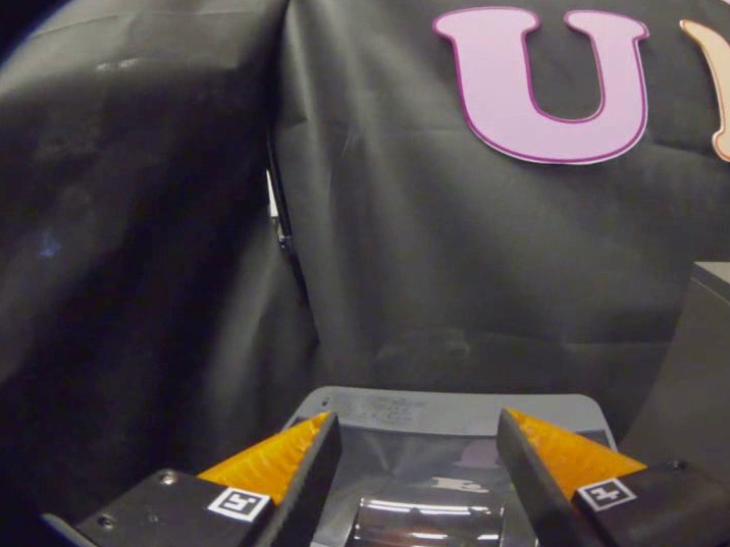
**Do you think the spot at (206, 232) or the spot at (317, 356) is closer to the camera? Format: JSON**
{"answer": "spot at (206, 232)"}

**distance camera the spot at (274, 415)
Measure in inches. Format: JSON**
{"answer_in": 17.1}

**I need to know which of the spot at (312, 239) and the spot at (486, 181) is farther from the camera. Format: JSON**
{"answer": "spot at (312, 239)"}

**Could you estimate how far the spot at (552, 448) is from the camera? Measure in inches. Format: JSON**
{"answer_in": 3.7}

